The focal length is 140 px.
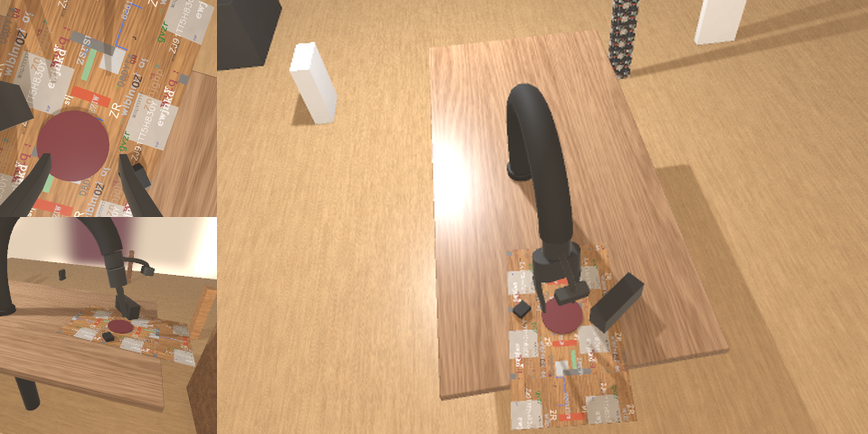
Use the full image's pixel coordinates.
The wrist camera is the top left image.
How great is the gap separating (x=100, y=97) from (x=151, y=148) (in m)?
0.110

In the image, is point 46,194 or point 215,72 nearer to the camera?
point 46,194

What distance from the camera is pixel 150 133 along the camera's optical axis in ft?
0.738

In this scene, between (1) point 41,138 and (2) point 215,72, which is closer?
(1) point 41,138

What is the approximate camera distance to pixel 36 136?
0.193 m

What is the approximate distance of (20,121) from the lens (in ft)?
0.486

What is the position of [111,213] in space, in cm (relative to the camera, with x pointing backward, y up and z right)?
(-22.0, -16.0, 0.4)

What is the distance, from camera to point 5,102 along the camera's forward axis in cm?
13.4

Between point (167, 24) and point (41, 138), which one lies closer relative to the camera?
point (41, 138)

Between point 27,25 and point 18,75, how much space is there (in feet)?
0.220

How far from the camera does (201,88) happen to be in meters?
0.239

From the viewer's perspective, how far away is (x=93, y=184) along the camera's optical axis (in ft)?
0.697

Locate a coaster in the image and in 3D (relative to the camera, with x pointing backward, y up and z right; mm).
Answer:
[74, 145], at (-200, -52, -49)

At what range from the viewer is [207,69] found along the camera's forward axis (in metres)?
0.999

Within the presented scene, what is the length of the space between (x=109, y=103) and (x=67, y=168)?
0.110 m

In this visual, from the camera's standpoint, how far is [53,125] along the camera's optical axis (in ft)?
0.633

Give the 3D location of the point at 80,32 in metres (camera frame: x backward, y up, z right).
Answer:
(-0.197, 0.104, -0.040)

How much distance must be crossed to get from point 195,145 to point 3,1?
108.4 centimetres
